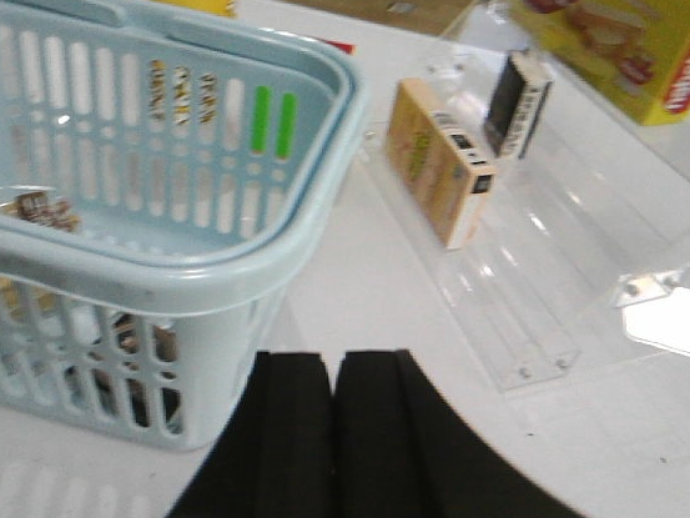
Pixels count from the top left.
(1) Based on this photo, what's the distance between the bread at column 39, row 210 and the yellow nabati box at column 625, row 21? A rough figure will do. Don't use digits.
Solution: Seventeen inches
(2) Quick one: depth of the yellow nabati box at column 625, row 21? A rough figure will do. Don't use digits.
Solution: Seventeen inches
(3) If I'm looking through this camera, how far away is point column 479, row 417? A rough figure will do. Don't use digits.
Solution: Seventeen inches
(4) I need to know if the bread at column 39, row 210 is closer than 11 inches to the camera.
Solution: No
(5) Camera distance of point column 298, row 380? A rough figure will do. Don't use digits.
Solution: Four inches
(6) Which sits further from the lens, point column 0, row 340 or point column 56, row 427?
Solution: Point column 56, row 427
